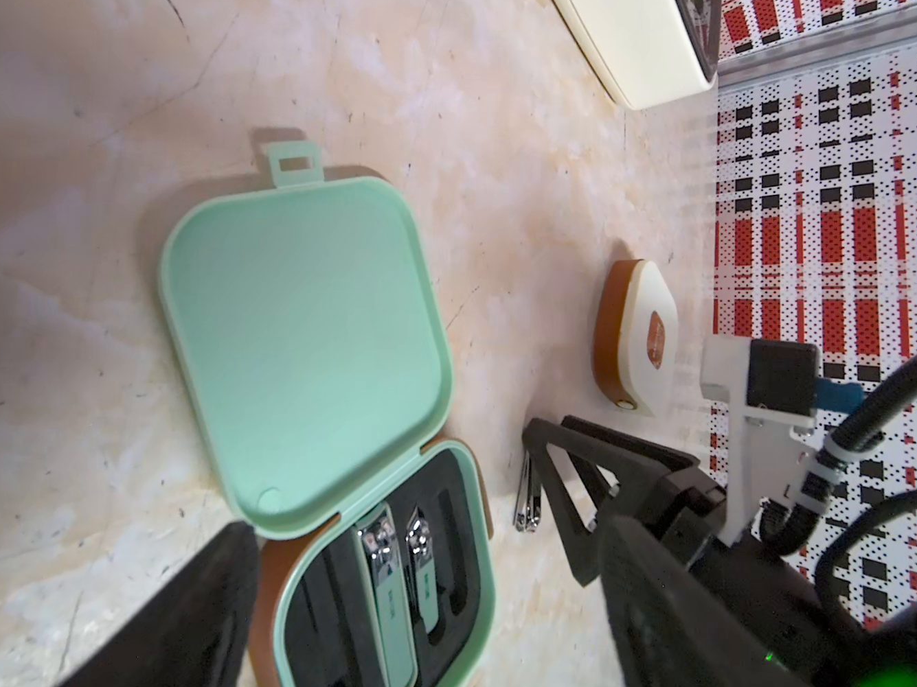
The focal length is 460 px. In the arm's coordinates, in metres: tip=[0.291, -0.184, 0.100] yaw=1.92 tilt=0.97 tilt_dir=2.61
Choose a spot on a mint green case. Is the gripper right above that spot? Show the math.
Mint green case: pixel (295, 277)
Where the gripper would land: (242, 468)
Offset right in the image ≈ 0.018 m
Offset up in the image ≈ 0.058 m
Image right, in the arm's axes = (cos(yaw), sin(yaw)) = (cos(1.92), sin(1.92)) = (-0.342, 0.940)
Image up, in the arm's axes = (-sin(yaw), cos(yaw)) = (-0.940, -0.342)
Move = offset right × image right + offset up × image up = 0.018 × (-0.342, 0.940) + 0.058 × (-0.940, -0.342) = (-0.061, -0.003) m
New position = tip + move = (0.291, -0.184) + (-0.061, -0.003) = (0.230, -0.187) m
Distance to move = √((-0.061)² + (-0.003)²) = 0.061 m
Lined up (within 0.02 m)? 0.061 ≥ 0.02, so no
